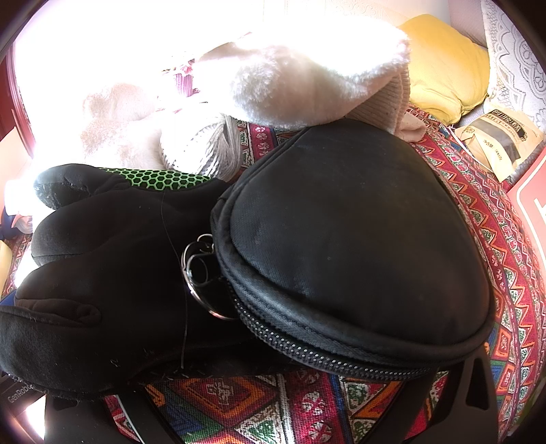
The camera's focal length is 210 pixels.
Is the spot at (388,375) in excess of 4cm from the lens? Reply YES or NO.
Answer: YES
